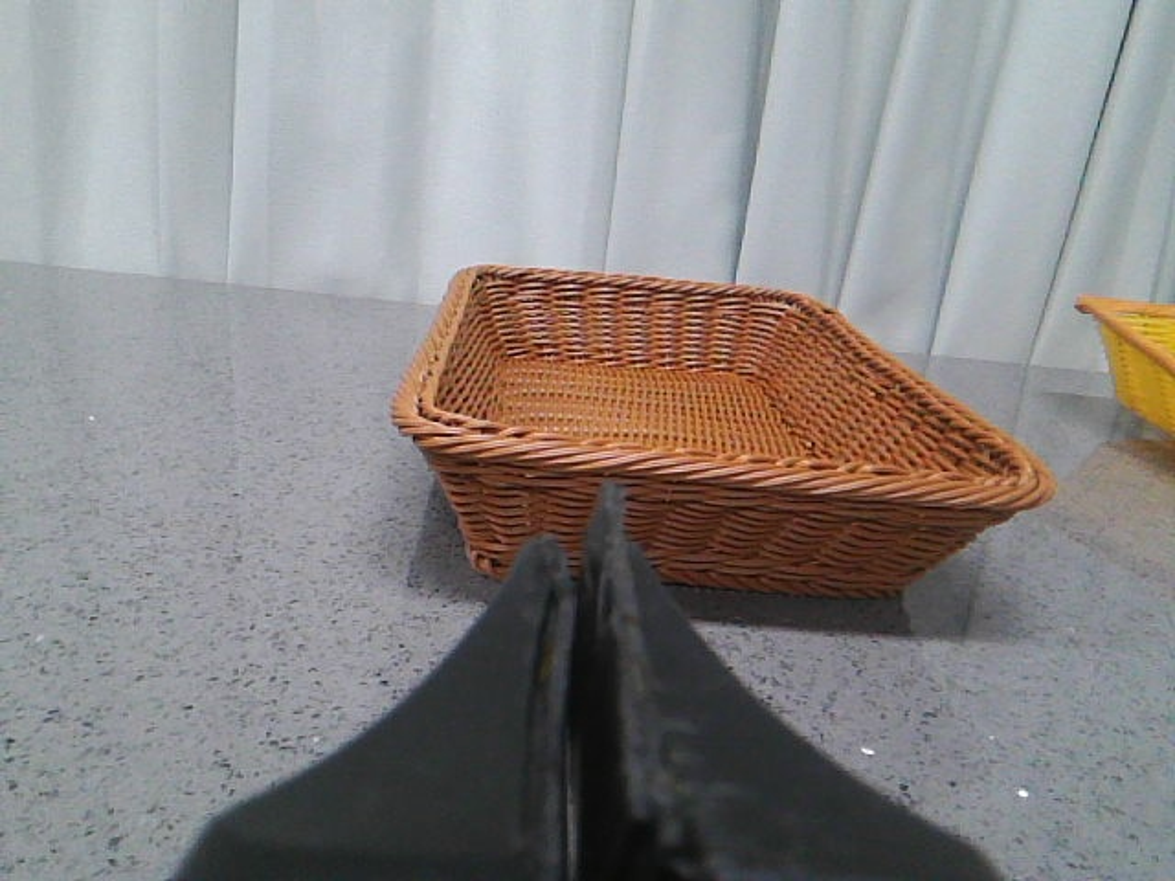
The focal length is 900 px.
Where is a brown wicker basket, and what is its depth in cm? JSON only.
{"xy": [735, 487], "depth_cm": 30.0}
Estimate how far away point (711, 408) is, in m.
0.543
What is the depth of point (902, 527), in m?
0.323
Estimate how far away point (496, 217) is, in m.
0.764
